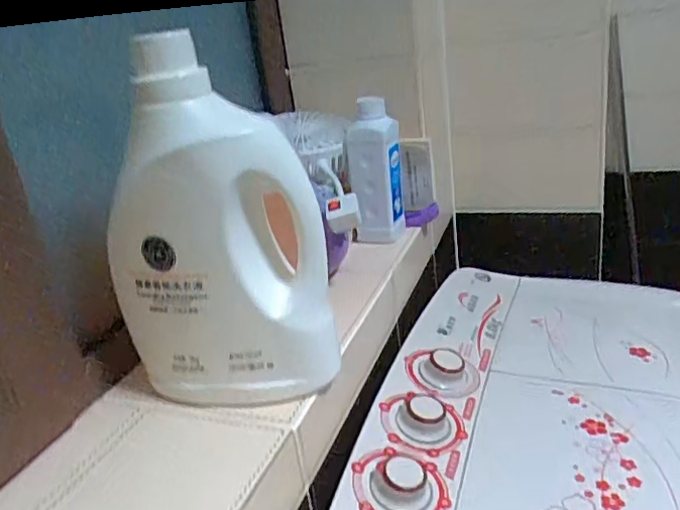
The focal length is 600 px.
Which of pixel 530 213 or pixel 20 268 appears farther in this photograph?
pixel 530 213

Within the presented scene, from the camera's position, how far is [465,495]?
549 mm

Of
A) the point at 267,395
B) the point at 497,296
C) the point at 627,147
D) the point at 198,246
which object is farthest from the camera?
the point at 627,147

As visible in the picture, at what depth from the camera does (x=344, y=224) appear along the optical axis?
2.198ft

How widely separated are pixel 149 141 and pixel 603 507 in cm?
49.4

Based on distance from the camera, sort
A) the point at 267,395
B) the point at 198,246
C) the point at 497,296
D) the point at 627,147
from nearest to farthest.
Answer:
the point at 198,246, the point at 267,395, the point at 497,296, the point at 627,147

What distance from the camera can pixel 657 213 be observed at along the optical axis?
1.18 meters

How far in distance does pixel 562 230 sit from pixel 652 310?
1.181ft

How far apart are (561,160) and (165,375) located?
2.589 ft

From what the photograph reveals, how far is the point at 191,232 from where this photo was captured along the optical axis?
0.48m

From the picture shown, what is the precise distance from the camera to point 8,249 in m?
0.54

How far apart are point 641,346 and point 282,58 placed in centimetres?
68.7

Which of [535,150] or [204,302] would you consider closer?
[204,302]

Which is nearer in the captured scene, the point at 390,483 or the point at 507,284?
the point at 390,483

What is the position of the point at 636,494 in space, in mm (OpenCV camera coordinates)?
(265, 215, 539)

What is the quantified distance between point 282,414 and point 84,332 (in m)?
0.21

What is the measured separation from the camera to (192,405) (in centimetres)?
54.8

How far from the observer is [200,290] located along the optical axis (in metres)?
0.50

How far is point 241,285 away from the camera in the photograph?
493 mm

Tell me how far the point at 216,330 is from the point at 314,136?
0.44 metres

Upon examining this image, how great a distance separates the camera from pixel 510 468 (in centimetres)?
58.0

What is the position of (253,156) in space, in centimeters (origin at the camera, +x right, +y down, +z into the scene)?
(-6.9, -7.9, 48.1)

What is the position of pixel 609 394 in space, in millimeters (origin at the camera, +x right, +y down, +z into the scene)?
(298, 155, 665)
